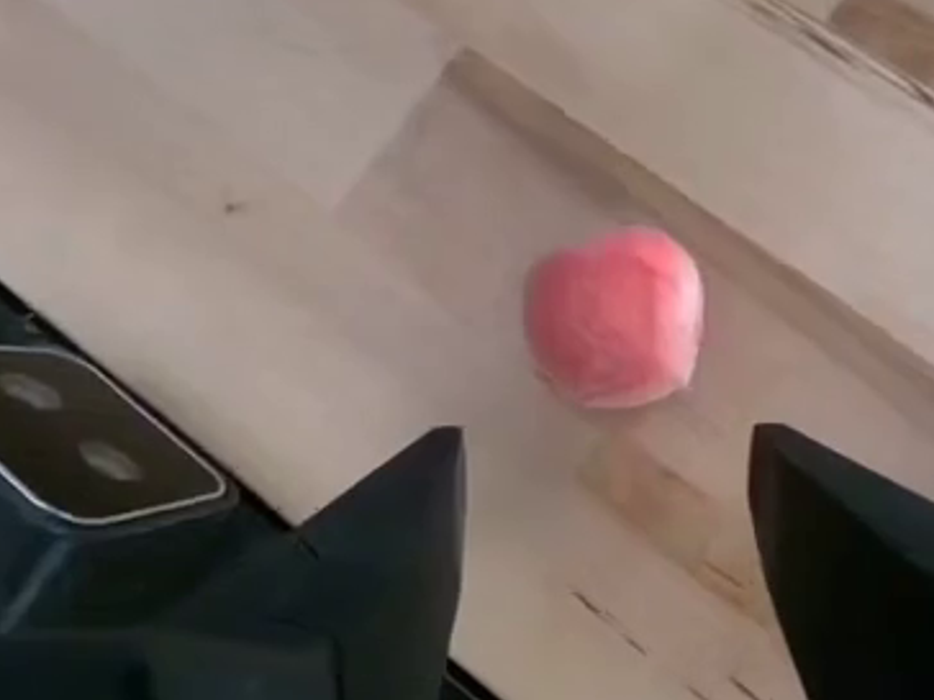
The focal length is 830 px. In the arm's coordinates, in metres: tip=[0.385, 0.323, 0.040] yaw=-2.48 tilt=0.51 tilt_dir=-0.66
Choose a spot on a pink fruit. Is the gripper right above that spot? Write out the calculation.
Pink fruit: at (611, 316)
Going straight down, the gripper lands at: (630, 451)
Error right in the picture ≈ -0.003 m
Error up in the picture ≈ 0.021 m
Picture right, in the arm's axes = (cos(yaw), sin(yaw)) = (cos(-2.48), sin(-2.48)) = (-0.789, -0.614)
Picture up, in the arm's axes = (-sin(yaw), cos(yaw)) = (0.614, -0.789)
Move = error right * picture right + error up * picture up = -0.003 * (-0.789, -0.614) + 0.021 * (0.614, -0.789) = (0.015, -0.015) m
Goal = tip + move = (0.385, 0.323) + (0.015, -0.015) = (0.400, 0.308) m
Distance to move = sqrt(0.015^2 + (-0.015)^2) = 0.021 m
Lined up (within 0.02 m)? 0.021 >= 0.02, so no
